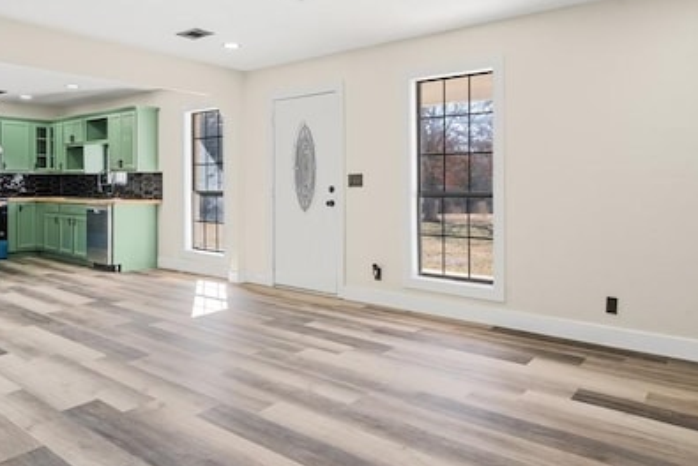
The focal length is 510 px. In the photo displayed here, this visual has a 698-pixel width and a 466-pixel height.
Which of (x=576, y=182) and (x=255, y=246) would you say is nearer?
(x=576, y=182)

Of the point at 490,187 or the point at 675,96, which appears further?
the point at 490,187

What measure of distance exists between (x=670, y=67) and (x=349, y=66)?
2.80 meters

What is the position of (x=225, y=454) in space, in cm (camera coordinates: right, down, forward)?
(-52, 93, 228)

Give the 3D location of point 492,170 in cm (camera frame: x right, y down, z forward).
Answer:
(119, -53, 412)

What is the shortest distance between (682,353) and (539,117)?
74.1 inches

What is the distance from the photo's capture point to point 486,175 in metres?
4.21

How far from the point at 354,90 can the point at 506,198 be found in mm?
1873

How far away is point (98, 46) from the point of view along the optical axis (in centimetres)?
458

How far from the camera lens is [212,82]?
18.4 ft

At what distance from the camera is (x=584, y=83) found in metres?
3.54

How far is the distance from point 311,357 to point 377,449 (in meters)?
1.23

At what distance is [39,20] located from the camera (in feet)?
13.2

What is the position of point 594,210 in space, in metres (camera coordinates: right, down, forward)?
(1.77, -0.17, 3.58)

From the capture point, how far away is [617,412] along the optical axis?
2.56m

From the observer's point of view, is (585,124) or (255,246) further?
(255,246)

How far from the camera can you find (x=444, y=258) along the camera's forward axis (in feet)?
15.1

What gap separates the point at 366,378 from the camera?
3071 mm

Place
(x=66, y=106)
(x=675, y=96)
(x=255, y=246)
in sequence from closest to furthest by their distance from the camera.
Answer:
(x=675, y=96)
(x=255, y=246)
(x=66, y=106)

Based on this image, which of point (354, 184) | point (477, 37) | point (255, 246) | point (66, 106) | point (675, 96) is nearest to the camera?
point (675, 96)

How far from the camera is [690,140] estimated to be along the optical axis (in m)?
3.15

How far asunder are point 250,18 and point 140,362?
2635mm

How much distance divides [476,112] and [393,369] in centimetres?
229
